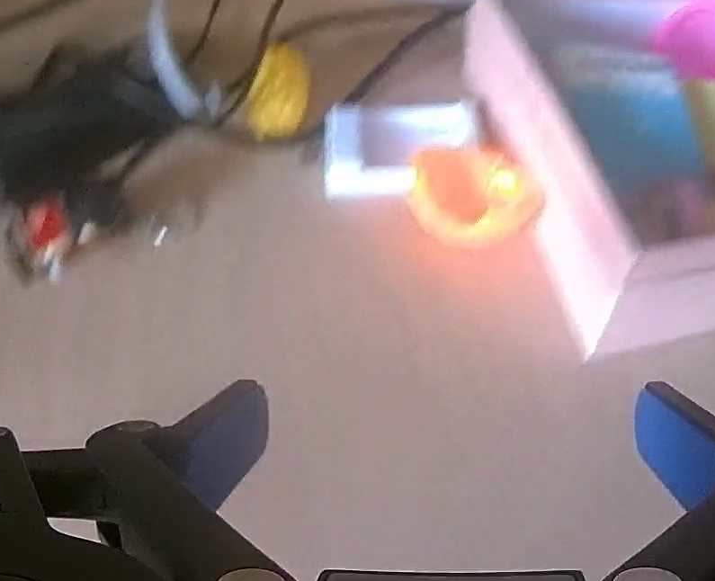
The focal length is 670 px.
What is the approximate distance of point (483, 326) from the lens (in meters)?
0.286

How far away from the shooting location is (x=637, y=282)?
0.761ft

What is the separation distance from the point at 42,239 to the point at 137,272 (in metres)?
0.049

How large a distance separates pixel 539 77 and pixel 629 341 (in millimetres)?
121

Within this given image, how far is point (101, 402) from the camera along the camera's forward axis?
0.269 metres

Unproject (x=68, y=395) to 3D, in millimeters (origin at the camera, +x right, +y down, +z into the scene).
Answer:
(-125, 46, 272)

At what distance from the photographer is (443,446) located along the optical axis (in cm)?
25.3

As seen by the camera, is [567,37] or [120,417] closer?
[120,417]

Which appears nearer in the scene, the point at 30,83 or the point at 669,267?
the point at 669,267

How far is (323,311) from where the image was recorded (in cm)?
29.4

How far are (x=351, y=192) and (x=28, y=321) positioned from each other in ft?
0.561

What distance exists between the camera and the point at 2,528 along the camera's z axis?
0.240 ft

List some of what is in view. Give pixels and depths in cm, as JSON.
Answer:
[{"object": "black adapter", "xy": [58, 136], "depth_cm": 32.5}, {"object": "small white box", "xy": [388, 150], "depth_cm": 33.8}, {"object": "blue booklet", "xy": [636, 109], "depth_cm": 30.0}]

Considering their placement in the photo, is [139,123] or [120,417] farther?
[139,123]

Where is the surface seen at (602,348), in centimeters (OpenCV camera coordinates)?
(10.0, 2.5, 26.6)

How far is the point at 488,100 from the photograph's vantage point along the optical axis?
0.350 m

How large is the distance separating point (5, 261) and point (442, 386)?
0.745ft

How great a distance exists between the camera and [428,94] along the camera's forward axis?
0.382 meters
